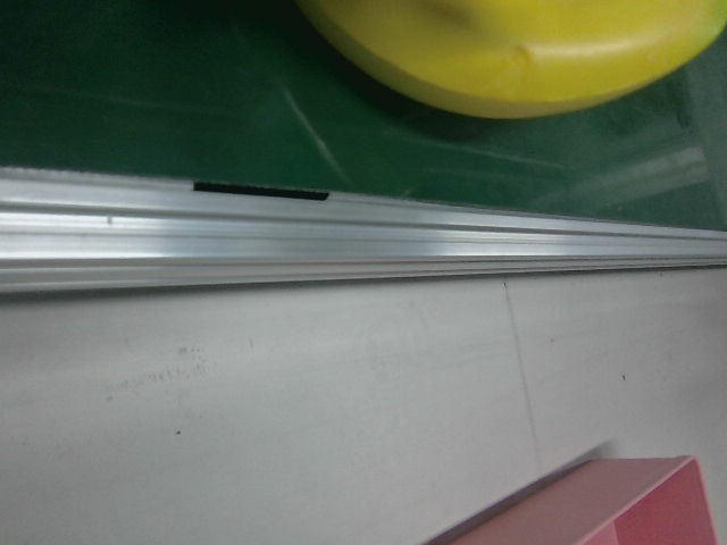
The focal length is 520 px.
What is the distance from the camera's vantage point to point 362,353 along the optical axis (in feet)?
1.40

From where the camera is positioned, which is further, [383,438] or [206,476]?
[383,438]

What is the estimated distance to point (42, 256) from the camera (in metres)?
0.12

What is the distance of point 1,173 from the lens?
0.392ft

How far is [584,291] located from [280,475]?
46.2 cm

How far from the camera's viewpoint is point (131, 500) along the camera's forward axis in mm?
301

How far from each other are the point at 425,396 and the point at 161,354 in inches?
9.00

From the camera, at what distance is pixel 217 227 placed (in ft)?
0.50

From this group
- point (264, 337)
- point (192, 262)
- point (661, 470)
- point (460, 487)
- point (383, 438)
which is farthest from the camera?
point (661, 470)

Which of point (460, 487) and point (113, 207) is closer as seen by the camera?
point (113, 207)

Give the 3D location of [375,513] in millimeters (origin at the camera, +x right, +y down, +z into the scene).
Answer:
(7, 185, 401)

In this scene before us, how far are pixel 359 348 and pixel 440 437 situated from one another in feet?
0.37

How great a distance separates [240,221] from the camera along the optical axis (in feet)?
0.51

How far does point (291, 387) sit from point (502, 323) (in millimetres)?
258

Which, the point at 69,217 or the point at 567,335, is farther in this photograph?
the point at 567,335

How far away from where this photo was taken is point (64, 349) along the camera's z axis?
0.30 metres

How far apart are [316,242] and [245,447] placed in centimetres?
22.7

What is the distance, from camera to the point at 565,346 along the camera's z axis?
60.6 cm

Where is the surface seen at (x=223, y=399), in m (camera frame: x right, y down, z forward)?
(-0.094, 0.084, 0.346)

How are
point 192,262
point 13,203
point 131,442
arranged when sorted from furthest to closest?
1. point 131,442
2. point 192,262
3. point 13,203

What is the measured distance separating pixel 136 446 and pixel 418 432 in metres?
0.23

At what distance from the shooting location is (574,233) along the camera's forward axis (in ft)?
0.89

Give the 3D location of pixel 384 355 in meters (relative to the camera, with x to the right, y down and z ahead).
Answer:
(0.016, 0.070, 0.439)
